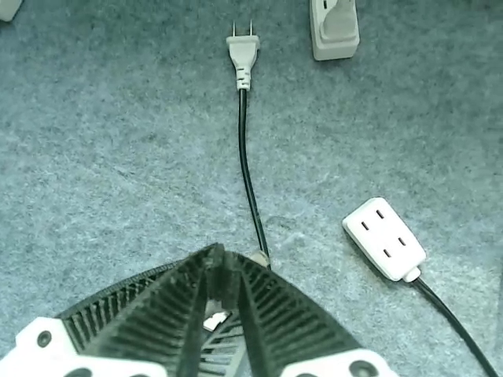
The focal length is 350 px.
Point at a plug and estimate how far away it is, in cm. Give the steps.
Pixel: (374, 225)
Edges: (369, 257), (407, 226)
Apparent size = √((407 - 369)² + (257 - 226)²) = 49 px
Real size ≈ 2.7 cm
Distance from the camera = focal length · real size / apparent size = 350 · 2.7 / 49 = 19.3 cm
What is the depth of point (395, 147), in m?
0.209
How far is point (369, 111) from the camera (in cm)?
20.9
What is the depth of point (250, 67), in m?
0.209
